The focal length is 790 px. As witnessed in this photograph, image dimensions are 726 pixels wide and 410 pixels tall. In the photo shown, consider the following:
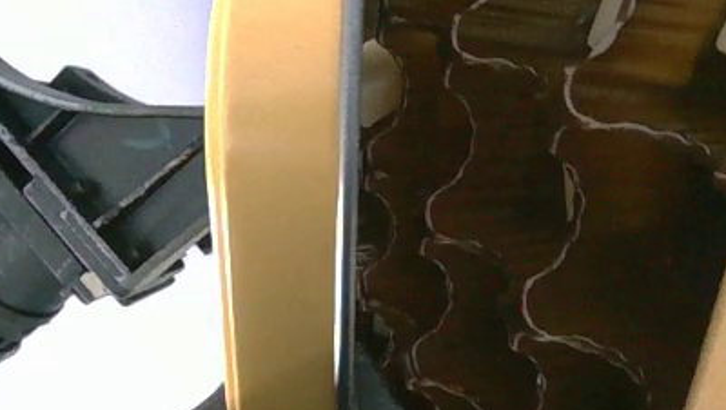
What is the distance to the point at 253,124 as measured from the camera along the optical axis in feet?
0.262

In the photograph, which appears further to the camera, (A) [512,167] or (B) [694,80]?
(A) [512,167]

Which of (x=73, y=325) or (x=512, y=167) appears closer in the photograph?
(x=512, y=167)

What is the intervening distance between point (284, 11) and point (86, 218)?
0.203 metres

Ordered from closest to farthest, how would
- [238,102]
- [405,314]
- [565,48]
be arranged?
[238,102]
[565,48]
[405,314]

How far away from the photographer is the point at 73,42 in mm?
703

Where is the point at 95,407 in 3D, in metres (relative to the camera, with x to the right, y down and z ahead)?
(-0.268, 0.202, 0.768)

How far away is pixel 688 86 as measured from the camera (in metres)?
0.143

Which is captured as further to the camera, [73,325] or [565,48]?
[73,325]

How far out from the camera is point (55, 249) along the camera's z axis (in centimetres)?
27.3

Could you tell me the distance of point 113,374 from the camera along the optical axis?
2.522ft

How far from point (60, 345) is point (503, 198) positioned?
26.10 inches

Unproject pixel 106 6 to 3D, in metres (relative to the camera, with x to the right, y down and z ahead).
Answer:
(-0.229, -0.176, 0.708)

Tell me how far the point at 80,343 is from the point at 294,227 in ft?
2.411

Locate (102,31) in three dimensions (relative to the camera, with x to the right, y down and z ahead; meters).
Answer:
(-0.233, -0.154, 0.710)

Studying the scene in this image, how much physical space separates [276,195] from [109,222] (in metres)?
0.202

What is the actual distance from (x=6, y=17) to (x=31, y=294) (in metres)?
0.468

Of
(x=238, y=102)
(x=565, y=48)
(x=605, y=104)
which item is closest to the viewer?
(x=238, y=102)

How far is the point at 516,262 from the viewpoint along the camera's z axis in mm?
181

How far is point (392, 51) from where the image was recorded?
21.3 cm

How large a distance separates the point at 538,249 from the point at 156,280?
0.153 meters

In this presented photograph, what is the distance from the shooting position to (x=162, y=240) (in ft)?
0.894

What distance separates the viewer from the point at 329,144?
0.081 meters
